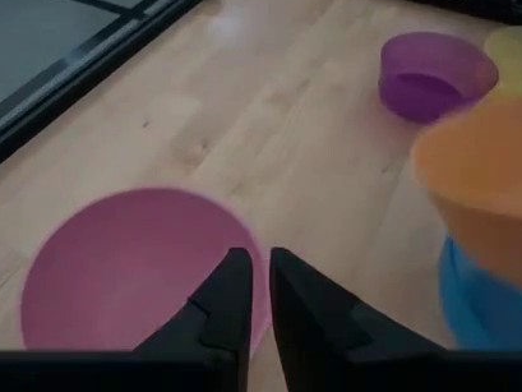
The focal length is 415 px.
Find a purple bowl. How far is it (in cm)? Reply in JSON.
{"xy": [434, 73], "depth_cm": 48.4}
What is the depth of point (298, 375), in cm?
8.1
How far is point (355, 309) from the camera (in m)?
0.072
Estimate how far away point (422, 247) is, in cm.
34.2
